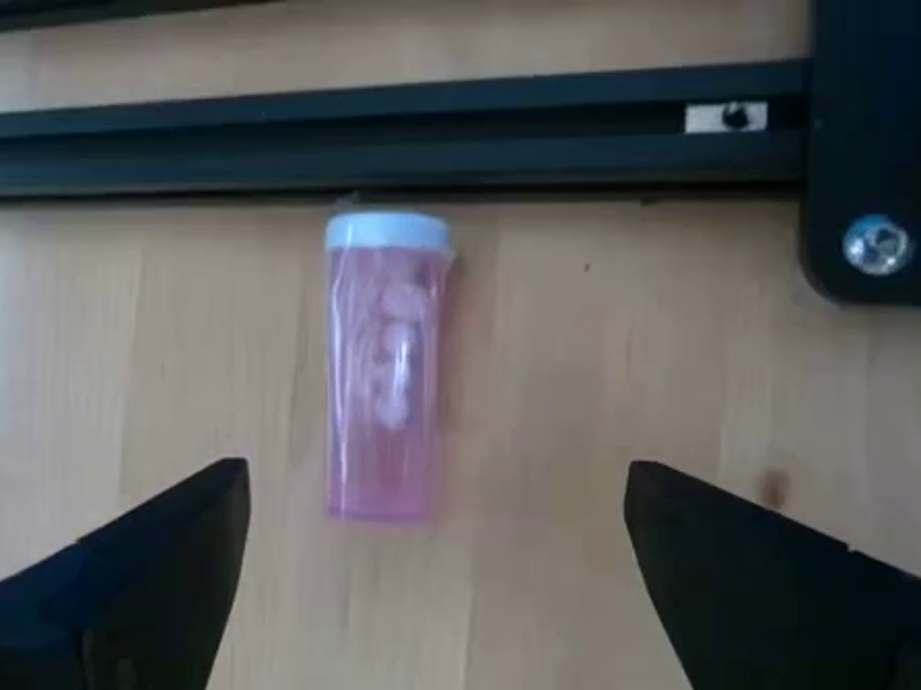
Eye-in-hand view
Q1. What depth does the camera see the pink medicine bottle at column 390, row 365 at, in inches? Roughly is fine.
A1. 6

